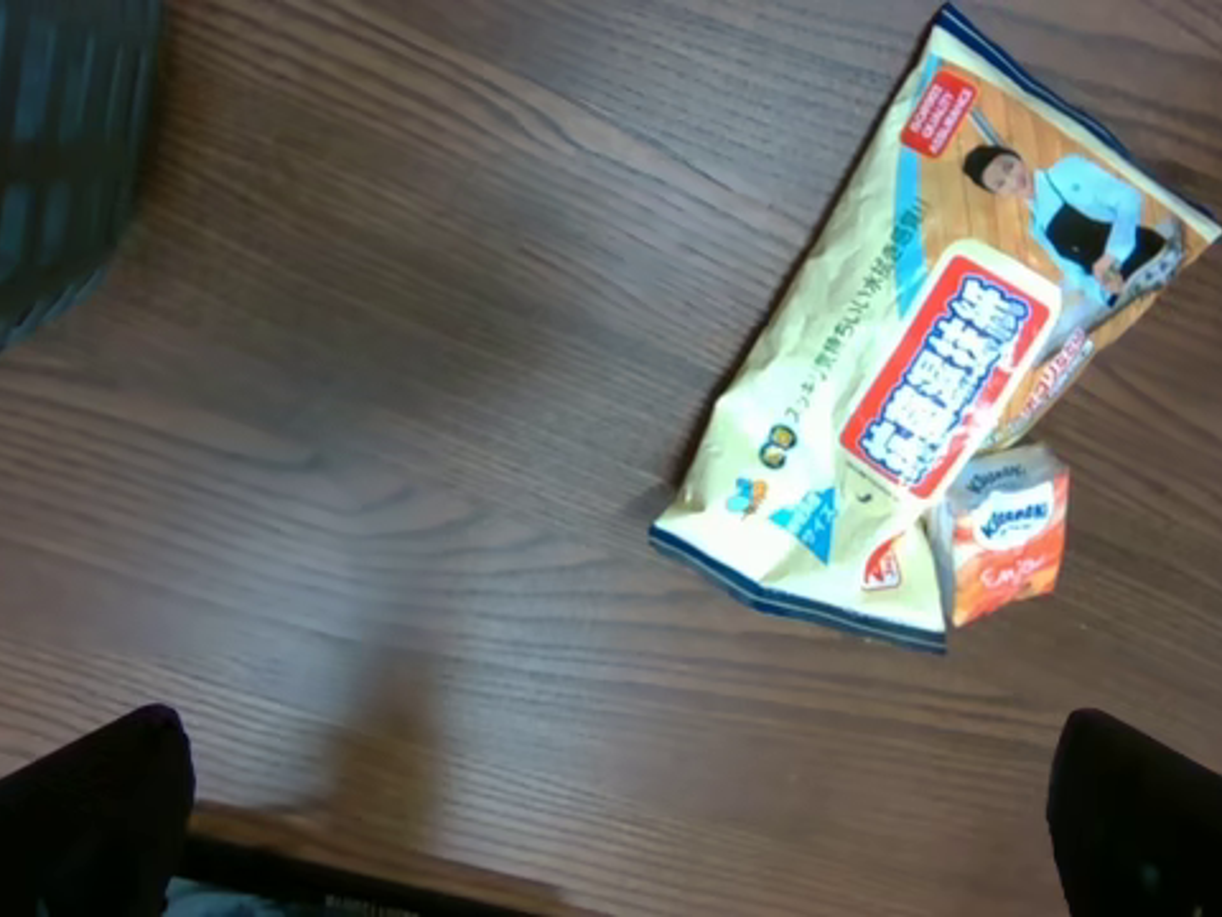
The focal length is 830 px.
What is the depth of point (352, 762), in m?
0.39
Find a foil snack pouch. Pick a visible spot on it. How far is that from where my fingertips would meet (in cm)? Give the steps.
Where the fingertips would meet: at (602, 753), depth ≈ 9.5 cm
Foil snack pouch: at (1004, 243), depth ≈ 32.1 cm
Forward = object depth - fingertip depth = 32.1 - 9.5 = 22.6 cm
Right of the fingertips ≈ 15.5 cm
Down from the fingertips ≈ -11.9 cm
Straight-line distance = √(forward² + right² + down²) = √(22.6² + 15.5² + (-11.9)²) = 29.9 cm
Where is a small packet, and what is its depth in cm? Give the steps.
Pixel: (999, 518)
Edges: (989, 457), (1020, 598)
Apparent span = √((1020 - 989)² + (598 - 457)²) = 144 px
Actual span ≈ 6.2 cm
Distance = focal length · actual span / apparent span = 830 · 6.2 / 144 = 35.7 cm
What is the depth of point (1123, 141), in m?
0.33
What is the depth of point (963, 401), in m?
0.33
